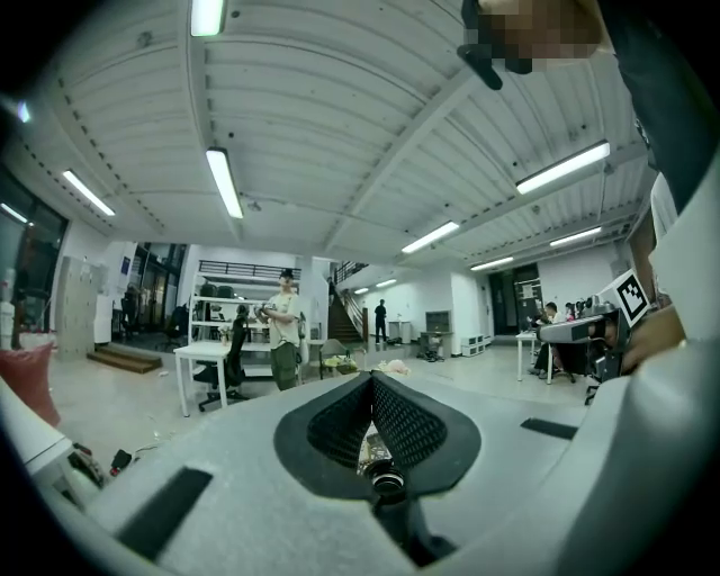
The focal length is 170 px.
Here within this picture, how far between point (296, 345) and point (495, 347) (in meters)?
5.773

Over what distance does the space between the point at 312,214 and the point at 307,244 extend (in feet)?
3.716

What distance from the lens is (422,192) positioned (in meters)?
2.179

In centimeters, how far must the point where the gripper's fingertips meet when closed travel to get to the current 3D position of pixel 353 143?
205.2

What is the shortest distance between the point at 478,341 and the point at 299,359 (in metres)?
4.671

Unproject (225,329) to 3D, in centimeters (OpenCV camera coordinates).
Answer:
(-178.6, 51.6, 179.7)

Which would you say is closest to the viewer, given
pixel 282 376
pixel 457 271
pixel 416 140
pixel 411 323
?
pixel 416 140

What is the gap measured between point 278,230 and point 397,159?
264.8cm

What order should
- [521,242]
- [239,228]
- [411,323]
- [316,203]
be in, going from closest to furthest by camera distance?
[316,203]
[239,228]
[521,242]
[411,323]

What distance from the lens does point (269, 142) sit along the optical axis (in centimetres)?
129.3

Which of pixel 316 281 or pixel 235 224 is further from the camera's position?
pixel 316 281

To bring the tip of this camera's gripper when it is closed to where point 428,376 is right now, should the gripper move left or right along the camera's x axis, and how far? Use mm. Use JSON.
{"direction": "right", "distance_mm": 1197}

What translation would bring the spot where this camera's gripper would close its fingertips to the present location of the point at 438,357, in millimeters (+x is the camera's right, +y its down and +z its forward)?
(1859, 1697, 3883)

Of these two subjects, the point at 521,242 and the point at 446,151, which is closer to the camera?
the point at 446,151

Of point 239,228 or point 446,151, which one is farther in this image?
point 239,228

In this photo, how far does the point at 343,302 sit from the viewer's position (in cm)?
578.9

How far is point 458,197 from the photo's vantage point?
2207mm

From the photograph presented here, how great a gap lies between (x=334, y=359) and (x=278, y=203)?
245.1cm

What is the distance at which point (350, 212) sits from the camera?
2.411 m

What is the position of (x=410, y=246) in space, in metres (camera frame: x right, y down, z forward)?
(0.823, -0.769, 3.014)

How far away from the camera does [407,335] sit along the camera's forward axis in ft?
16.973

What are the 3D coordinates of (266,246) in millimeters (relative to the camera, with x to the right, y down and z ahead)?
(-2193, -932, 3412)

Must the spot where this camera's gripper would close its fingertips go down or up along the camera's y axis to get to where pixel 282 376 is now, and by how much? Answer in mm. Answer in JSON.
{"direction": "down", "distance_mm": 911}

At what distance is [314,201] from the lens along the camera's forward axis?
93.23 inches

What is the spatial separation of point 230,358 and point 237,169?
2248mm

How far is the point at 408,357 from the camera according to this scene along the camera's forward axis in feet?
14.606

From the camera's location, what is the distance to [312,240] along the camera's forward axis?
3.638m
